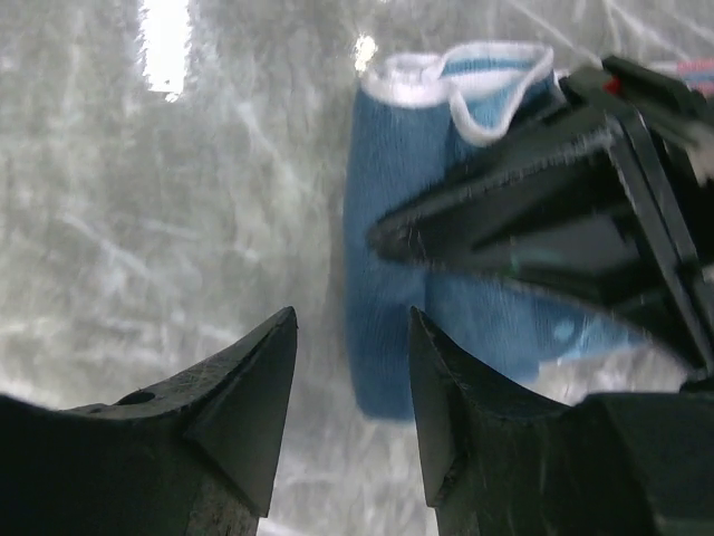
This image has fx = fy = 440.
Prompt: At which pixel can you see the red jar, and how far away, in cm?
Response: No red jar in view, so I can't say.

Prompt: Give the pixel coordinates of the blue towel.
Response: column 385, row 156

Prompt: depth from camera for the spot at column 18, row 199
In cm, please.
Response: 15.2 centimetres

